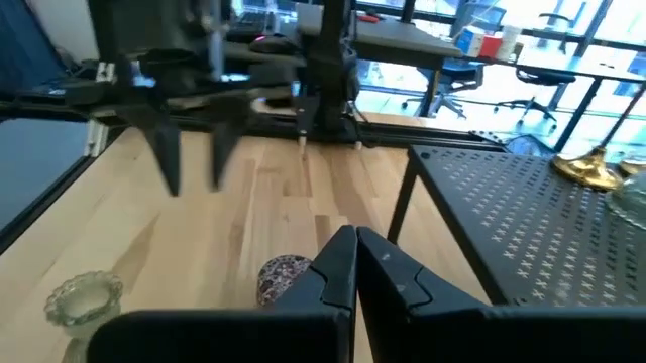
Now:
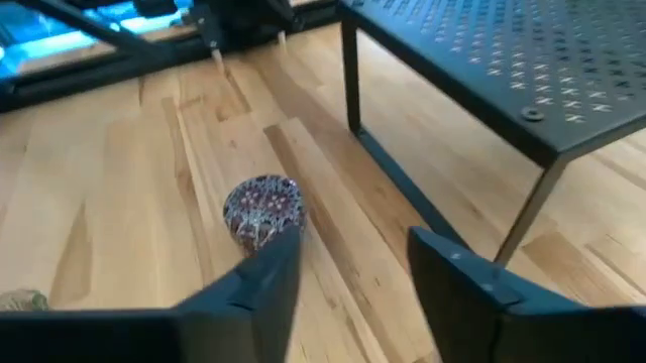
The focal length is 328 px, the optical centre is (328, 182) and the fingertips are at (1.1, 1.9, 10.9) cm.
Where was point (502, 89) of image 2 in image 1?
[508, 271]
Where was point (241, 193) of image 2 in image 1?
[279, 264]
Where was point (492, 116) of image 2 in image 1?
[490, 287]
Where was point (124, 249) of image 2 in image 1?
[171, 266]
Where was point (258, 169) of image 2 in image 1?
[298, 248]
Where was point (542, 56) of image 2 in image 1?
[553, 257]
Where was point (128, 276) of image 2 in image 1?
[165, 289]
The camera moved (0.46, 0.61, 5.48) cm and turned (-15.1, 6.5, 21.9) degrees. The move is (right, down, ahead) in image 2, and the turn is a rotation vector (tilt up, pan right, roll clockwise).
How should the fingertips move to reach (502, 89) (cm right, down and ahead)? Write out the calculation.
In image 1: (508, 271)
Lens distortion: small
Without the rotation = (508, 271) rotated by (15.1, -6.5, -21.9) degrees = (464, 121)
Parallax in x = 464 - 502 = -38 px
Pixels from centre = 464 - 328 = 136 px
Depth = (focal length * move right - pixels from centre * move ahead) / parallax = (328 * 0.46 - 136 * 5.48) / (-38) = (150.88 - 745.28) / (-38) = -594.4 / (-38) = 15.6 cm
Right of the camera = (x - centre x) * depth / focal length = (502 - 328) * 15.6 / 328 = 8.3 cm
Down from the camera = (y - centre y) * depth / focal length = (89 - 182) * 15.6 / 328 = -4.4 cm
Offset = (right, down, depth) - fingertips = (8.3, -4.4, 15.6) - (1.1, 1.9, 10.9) = (7.2, -6.3, 4.7) cm
Would closing now pinch that exact spot? no
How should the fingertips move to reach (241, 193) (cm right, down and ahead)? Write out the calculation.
In image 1: (279, 264)
Lens distortion: small
Without the rotation = (279, 264) rotated by (15.1, -6.5, -21.9) degrees = (261, 198)
Parallax in x = 261 - 241 = 20 px
Pixels from centre = 261 - 328 = -67 px
Depth = (focal length * move right - pixels from centre * move ahead) / parallax = (328 * 0.46 - (-67) * 5.48) / 20 = (150.88 - (-367.16)) / 20 = 518.04 / 20 = 25.9 cm
Right of the camera = (x - centre x) * depth / focal length = (241 - 328) * 25.9 / 328 = -6.9 cm
Down from the camera = (y - centre y) * depth / focal length = (193 - 182) * 25.9 / 328 = 0.9 cm
Offset = (right, down, depth) - fingertips = (-6.9, 0.9, 25.9) - (1.1, 1.9, 10.9) = (-8.0, -1.0, 15.0) cm
Would closing now pinch that exact spot? no
